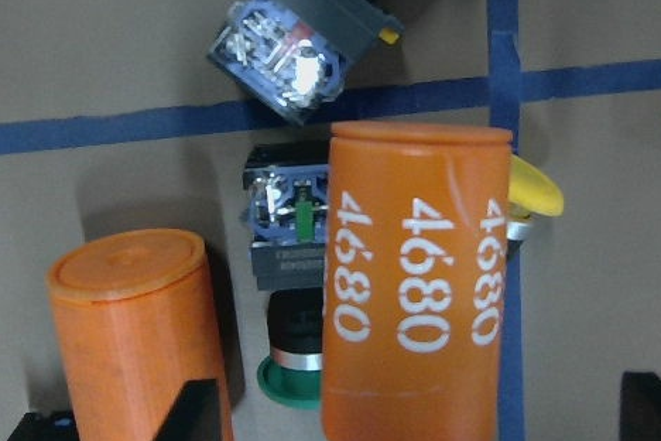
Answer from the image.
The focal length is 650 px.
Query: The orange cylinder is the destination. Which way should the buttons be pushed: left or right?
Result: right
Query: Direction in the image for moving the green cap at pixel 286,383 to the buttons? Answer up or down.
Result: up
Query: In the photo, compared with the orange cylinder, is the buttons down or up?
Result: up
Query: Would the green cap at pixel 286,383 require a move to the left to line up with the stationary gripper?
Result: no
Query: Is 2 cm of forward travel too little to carry the fingertips to the point where they line up with the green cap at pixel 286,383?
Result: yes
